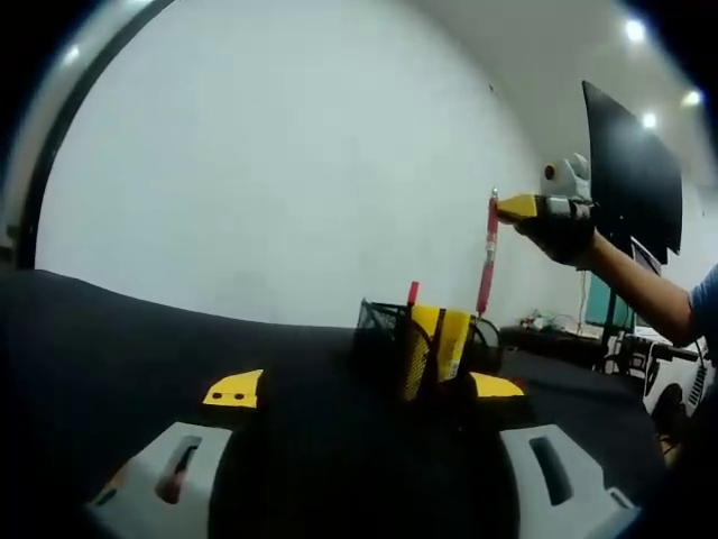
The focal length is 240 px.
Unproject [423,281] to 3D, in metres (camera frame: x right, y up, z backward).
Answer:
(0.189, -0.037, -0.732)

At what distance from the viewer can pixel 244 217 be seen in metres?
0.424

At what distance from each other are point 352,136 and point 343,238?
272 mm

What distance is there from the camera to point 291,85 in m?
0.433

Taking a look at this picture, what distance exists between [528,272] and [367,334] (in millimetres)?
1525

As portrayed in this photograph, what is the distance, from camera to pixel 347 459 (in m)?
0.121

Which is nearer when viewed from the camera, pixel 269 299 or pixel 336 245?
pixel 269 299

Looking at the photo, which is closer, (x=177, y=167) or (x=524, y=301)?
(x=177, y=167)

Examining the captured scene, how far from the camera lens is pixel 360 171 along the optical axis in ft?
1.879

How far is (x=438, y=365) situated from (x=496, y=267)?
3.177 ft

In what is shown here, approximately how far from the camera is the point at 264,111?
16.15 inches

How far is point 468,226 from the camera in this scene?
2.823 ft

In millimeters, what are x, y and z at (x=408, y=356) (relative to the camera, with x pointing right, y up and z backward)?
(48, -93, -238)

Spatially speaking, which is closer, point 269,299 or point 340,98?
point 269,299

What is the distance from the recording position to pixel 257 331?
382 mm

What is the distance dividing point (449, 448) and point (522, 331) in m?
1.244

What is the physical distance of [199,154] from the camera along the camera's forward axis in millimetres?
347

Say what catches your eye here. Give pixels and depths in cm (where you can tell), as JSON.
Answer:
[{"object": "tabletop", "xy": [135, 337]}, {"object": "red pen", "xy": [487, 281], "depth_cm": 22.0}, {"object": "mesh holder", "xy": [421, 348]}]
